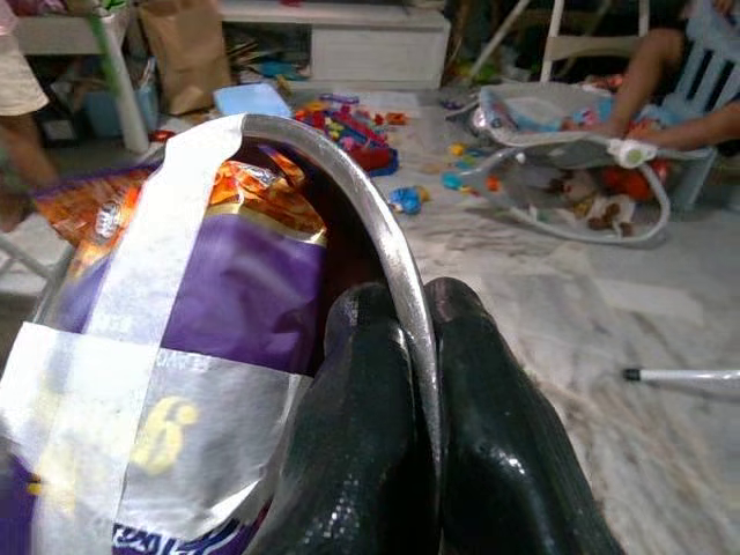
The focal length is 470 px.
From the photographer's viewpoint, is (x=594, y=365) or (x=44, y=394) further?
(x=594, y=365)

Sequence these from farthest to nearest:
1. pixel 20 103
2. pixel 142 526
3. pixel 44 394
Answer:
pixel 20 103
pixel 44 394
pixel 142 526

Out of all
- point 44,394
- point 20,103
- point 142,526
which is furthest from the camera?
point 20,103

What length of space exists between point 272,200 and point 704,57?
1.659 m

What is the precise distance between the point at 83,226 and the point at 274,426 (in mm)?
87

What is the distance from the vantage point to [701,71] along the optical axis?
134.2cm

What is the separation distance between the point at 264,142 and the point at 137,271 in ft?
0.151

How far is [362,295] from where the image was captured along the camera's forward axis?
0.301 ft

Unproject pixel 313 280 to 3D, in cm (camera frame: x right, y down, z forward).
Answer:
(-1.5, 0.2, 12.0)

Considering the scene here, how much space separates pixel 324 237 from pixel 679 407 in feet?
3.776

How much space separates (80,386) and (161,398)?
26 millimetres

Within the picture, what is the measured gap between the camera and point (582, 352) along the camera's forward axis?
1082mm

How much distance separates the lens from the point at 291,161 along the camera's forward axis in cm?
12.2

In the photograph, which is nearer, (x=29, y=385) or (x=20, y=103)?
(x=29, y=385)

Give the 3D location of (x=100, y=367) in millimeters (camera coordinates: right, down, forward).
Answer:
(-64, 22, 110)

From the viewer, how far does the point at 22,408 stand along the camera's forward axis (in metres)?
0.125

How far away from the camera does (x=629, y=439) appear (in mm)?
942

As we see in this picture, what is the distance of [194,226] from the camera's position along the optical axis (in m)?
0.115

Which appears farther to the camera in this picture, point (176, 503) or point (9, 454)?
point (9, 454)

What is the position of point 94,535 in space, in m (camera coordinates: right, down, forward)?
(-0.059, 0.056, 0.099)

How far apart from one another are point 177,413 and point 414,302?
0.060m

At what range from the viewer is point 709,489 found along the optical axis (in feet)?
2.930

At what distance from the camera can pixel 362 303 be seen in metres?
0.089
